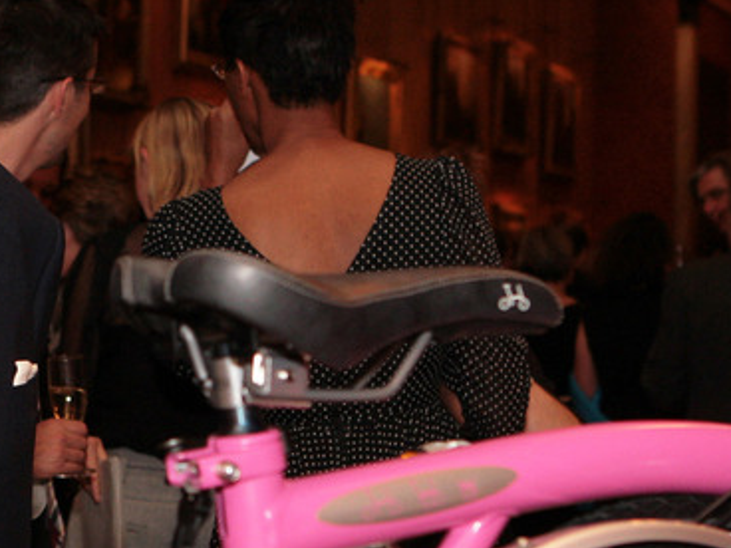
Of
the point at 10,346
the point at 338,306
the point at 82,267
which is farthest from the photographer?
the point at 82,267

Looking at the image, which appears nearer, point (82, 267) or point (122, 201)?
point (82, 267)

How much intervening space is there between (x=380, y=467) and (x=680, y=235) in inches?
745

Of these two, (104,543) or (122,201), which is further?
(122,201)

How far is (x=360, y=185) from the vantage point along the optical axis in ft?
9.45

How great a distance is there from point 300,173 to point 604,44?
18474 mm

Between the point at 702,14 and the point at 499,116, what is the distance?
23.2 feet

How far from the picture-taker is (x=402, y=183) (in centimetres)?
288

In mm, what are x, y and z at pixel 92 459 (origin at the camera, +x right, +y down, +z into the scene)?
(-523, 356, 3441)

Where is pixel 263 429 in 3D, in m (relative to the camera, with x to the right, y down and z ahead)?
(-0.09, 0.13, 1.49)

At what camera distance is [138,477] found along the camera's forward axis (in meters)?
4.03

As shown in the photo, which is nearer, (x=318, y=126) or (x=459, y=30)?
(x=318, y=126)

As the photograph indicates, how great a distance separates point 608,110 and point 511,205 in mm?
3573

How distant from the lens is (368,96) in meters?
14.7

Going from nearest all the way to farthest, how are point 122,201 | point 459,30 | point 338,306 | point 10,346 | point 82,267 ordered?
point 338,306 < point 10,346 < point 82,267 < point 122,201 < point 459,30

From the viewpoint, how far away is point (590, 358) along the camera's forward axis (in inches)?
247

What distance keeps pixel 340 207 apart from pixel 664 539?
1.40 metres

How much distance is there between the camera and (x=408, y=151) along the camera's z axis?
15.8 m

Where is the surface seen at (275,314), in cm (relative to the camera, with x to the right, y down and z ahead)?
(-7, 3, 139)

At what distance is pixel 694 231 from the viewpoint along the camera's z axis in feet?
66.1

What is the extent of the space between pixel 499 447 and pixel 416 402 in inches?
48.8

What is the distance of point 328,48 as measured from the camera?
9.92ft

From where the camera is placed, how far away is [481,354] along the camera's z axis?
108 inches
